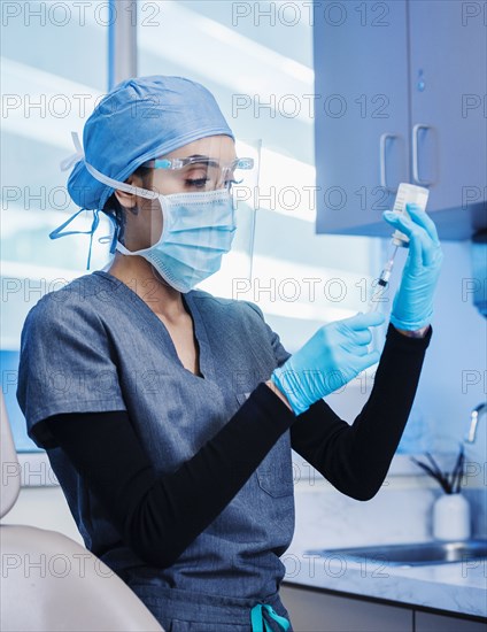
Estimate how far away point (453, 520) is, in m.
2.759
